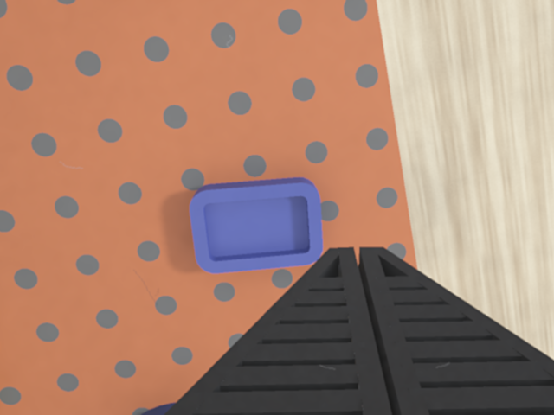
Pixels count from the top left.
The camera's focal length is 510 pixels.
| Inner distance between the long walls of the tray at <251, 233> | 1.5 inches |
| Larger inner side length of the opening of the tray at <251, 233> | 2.4 inches |
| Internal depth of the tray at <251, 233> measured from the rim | 0.3 inches |
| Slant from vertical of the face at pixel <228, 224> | 90 degrees |
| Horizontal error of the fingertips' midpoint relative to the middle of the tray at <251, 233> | 2.3 inches |
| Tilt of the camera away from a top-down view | 16 degrees |
